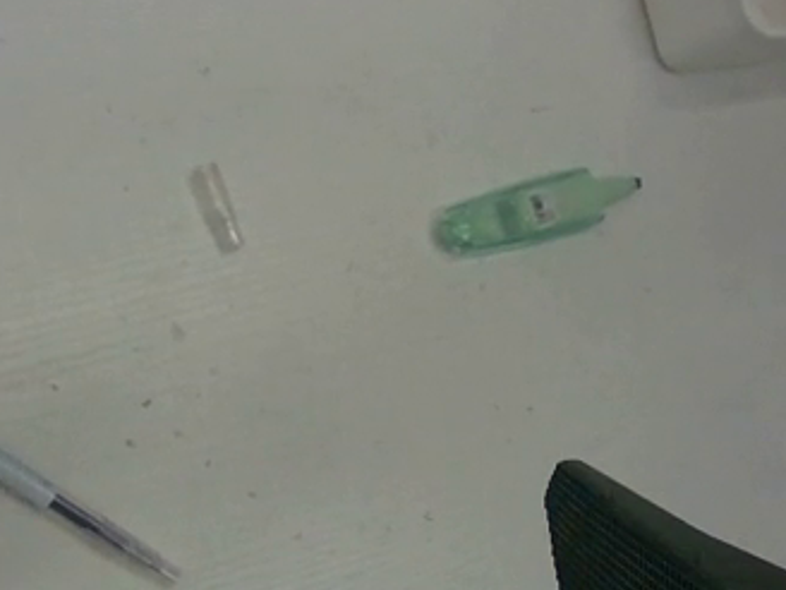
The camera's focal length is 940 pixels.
is the gripper right of the green marker @ (533,214)
(Y/N)
Answer:
N.
Along the approach axis, how far is the green marker @ (533,214) ahead of the jaws? Give it in m. Round it.
Answer:
0.24 meters.
